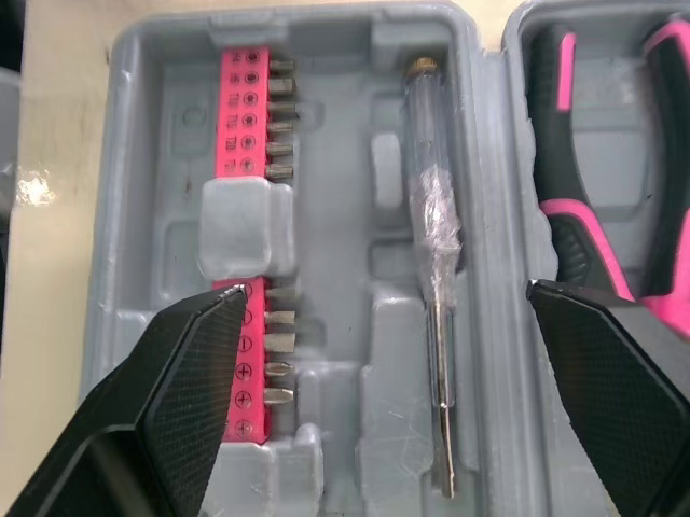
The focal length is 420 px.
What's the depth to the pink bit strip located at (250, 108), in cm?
13.5cm

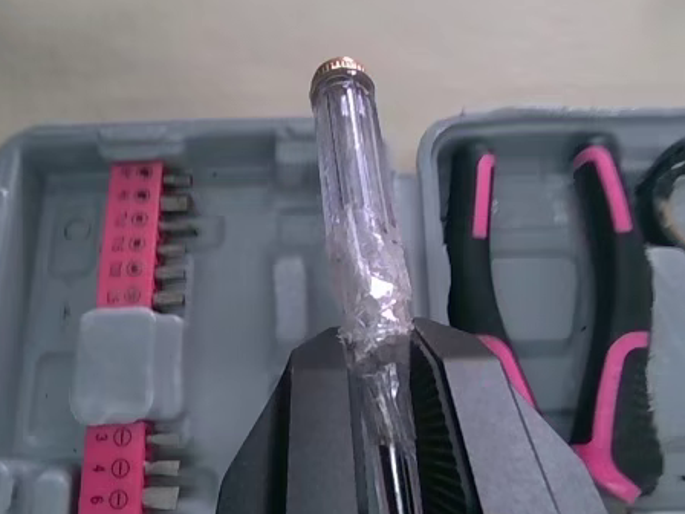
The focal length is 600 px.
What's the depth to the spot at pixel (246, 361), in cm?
16.3cm

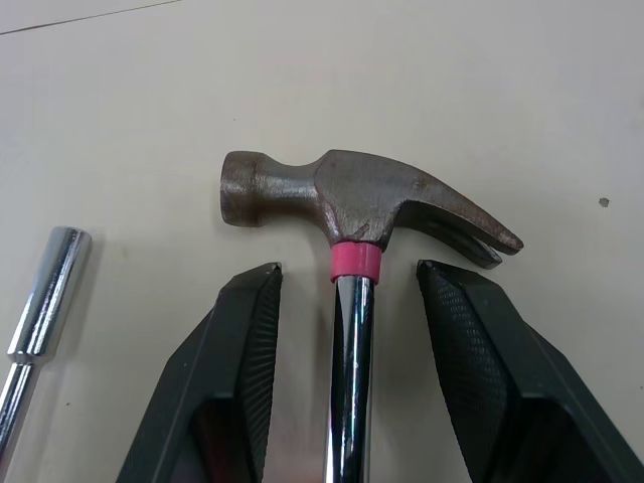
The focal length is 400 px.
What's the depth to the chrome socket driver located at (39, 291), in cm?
10.2cm

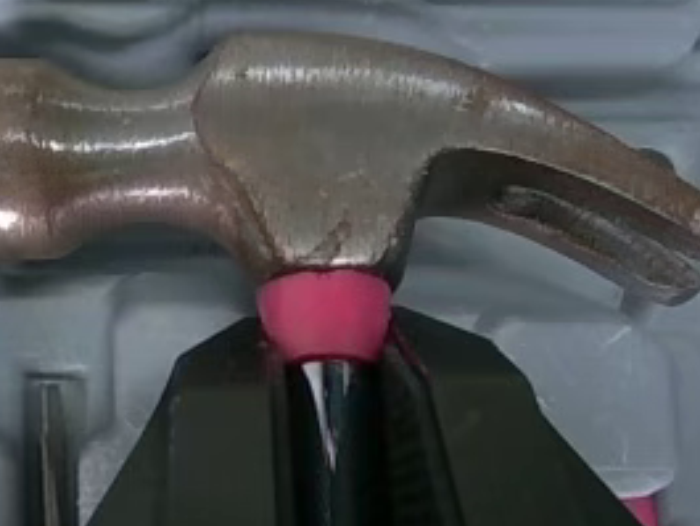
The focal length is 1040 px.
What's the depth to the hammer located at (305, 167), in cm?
9.6cm

